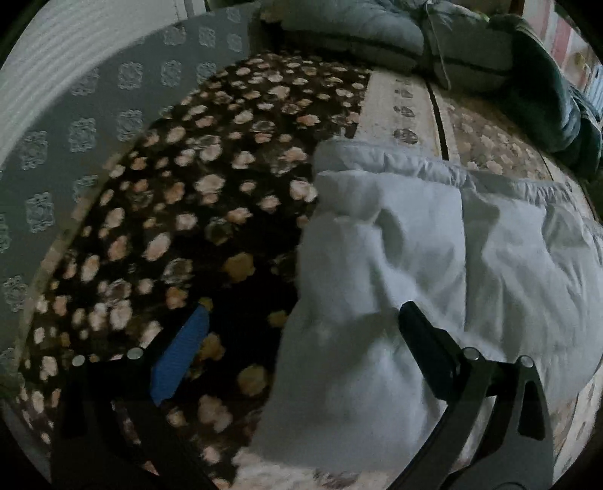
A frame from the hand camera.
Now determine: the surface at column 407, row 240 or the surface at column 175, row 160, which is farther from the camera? the surface at column 175, row 160
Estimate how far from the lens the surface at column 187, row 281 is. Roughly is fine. 26 centimetres
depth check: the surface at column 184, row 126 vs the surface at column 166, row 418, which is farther the surface at column 184, row 126
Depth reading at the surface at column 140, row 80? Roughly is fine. 35 centimetres
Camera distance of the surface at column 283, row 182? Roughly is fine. 32 centimetres
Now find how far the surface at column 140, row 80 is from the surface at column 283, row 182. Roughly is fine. 46 centimetres
